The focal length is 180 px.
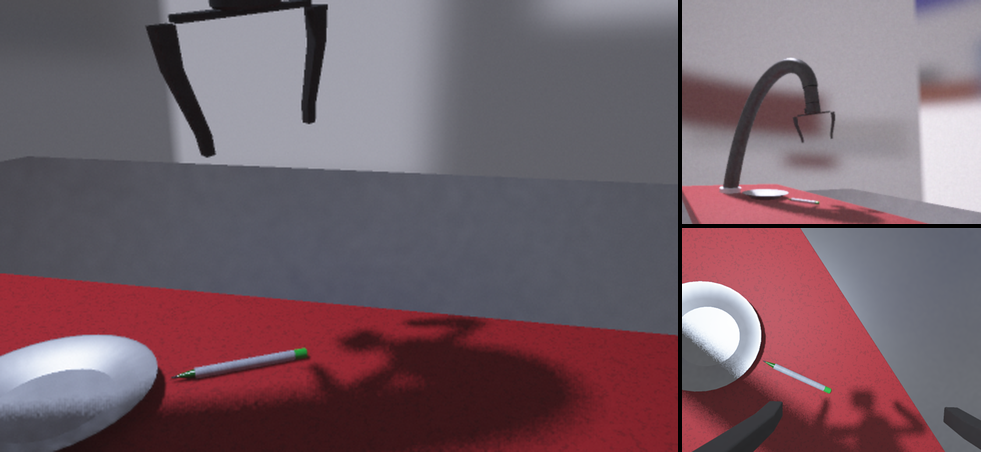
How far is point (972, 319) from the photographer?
1.185 meters

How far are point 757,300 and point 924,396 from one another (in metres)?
1.104

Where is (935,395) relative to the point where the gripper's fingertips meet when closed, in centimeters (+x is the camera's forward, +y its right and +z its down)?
(97.7, 60.9, 29.1)

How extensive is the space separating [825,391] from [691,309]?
0.907 feet

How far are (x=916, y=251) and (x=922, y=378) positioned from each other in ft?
2.603

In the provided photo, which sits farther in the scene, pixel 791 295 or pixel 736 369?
pixel 791 295

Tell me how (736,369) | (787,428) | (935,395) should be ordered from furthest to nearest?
1. (935,395)
2. (787,428)
3. (736,369)

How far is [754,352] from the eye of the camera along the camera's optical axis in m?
0.313

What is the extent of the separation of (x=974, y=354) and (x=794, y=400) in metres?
1.302

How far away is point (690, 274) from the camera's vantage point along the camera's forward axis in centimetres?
31.8

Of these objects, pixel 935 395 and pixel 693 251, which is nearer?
pixel 693 251

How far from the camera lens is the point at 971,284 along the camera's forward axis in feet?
3.939

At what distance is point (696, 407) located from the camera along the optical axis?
30.8 cm

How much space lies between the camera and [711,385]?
299 millimetres

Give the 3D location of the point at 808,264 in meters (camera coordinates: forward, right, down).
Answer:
(0.360, -0.045, -0.151)

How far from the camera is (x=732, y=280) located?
331mm

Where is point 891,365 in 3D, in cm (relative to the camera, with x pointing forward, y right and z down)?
(105.5, 34.8, 15.2)

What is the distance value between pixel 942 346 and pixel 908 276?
0.489 metres

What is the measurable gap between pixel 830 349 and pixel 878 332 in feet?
2.462

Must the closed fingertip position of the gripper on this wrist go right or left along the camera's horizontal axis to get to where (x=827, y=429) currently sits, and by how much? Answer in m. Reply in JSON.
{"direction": "left", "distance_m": 0.029}

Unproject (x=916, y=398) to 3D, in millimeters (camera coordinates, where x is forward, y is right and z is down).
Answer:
(1075, 508, 347)

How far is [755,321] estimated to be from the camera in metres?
0.316

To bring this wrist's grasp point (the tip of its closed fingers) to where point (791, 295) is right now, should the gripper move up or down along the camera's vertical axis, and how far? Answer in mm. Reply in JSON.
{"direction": "up", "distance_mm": 136}

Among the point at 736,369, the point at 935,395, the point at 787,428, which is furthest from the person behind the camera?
the point at 935,395

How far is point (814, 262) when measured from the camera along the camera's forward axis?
0.363m

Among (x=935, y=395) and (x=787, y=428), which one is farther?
(x=935, y=395)

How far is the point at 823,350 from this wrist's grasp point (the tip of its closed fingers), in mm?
238
